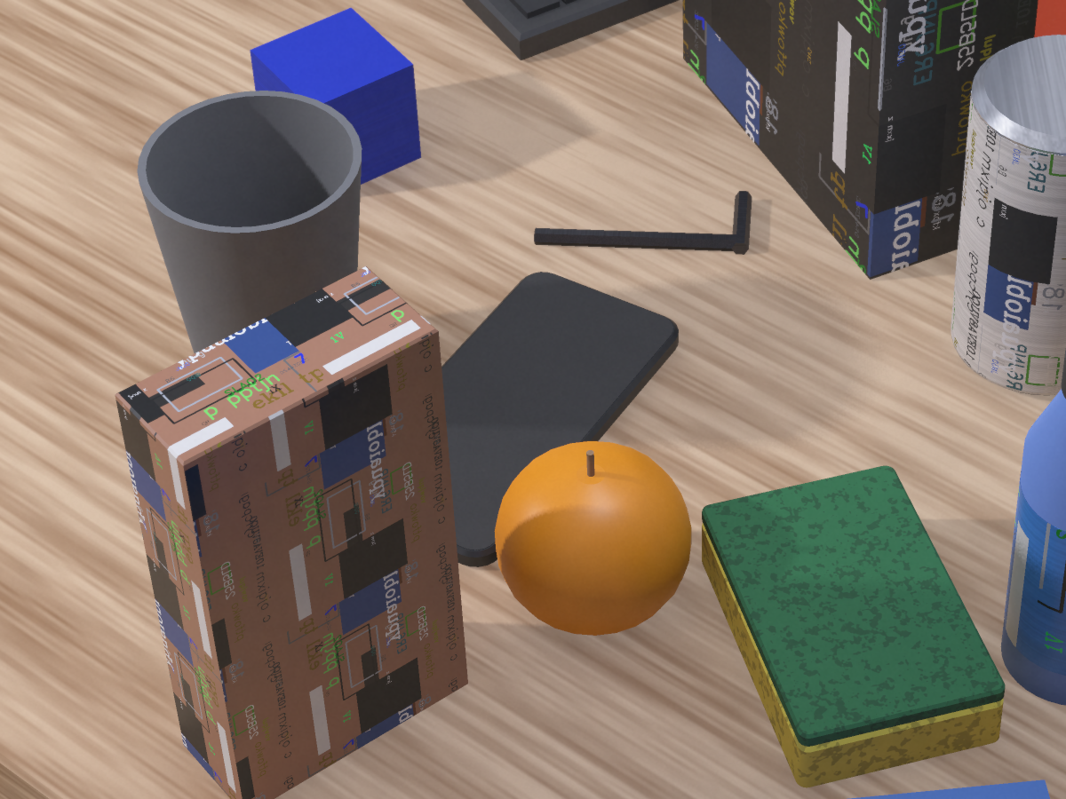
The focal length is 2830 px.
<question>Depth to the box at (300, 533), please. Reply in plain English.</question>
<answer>Looks like 34 in.</answer>
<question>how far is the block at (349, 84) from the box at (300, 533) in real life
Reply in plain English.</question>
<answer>Just about 12 in.</answer>
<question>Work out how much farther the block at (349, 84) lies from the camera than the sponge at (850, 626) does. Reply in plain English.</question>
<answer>7 in, approximately.</answer>
